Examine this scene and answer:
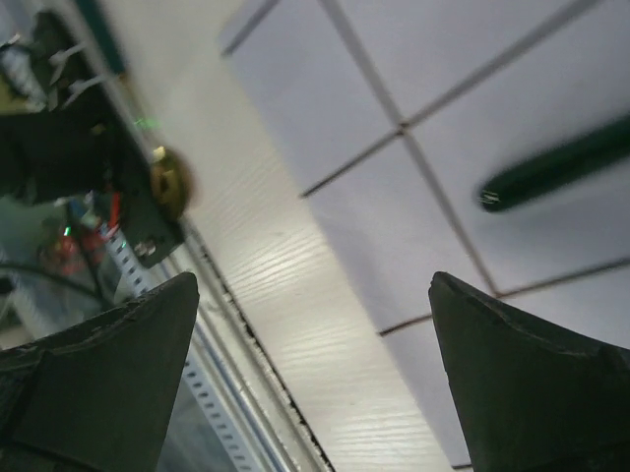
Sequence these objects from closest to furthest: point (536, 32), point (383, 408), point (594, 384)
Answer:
point (594, 384), point (536, 32), point (383, 408)

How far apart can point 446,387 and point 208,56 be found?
0.220 m

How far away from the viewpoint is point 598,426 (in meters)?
0.062

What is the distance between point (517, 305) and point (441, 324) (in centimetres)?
4.6

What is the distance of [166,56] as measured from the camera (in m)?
0.234

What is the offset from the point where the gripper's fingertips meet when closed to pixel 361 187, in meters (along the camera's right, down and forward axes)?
(0.023, -0.040, 0.036)

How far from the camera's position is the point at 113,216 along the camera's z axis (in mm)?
309

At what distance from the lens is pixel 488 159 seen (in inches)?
5.86

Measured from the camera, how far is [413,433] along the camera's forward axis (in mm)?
220

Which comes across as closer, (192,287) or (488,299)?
(488,299)

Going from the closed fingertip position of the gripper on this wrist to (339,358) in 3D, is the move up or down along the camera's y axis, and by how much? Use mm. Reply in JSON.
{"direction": "down", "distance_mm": 58}

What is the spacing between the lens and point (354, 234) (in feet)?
0.647

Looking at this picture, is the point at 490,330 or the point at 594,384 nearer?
the point at 594,384

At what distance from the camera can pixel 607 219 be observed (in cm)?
13.3

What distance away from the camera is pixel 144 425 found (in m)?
0.102

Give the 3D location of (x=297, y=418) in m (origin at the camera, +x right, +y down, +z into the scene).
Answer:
(-0.015, 0.135, 0.282)

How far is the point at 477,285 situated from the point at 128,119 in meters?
0.257

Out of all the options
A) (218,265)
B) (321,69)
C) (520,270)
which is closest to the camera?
(520,270)

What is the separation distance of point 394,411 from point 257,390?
12.2 cm

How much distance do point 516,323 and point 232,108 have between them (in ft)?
0.599

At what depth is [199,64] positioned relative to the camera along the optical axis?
221 millimetres

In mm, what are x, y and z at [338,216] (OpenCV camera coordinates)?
(10, -10, 199)

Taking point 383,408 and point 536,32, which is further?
point 383,408

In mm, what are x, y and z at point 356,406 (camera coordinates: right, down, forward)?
(24, 108, 241)

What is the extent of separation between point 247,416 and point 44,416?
11.05 inches

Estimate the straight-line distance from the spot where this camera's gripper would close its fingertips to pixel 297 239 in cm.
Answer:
7.4

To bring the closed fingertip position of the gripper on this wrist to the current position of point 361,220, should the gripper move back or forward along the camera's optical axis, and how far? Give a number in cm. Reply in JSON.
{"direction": "forward", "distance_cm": 4.3}
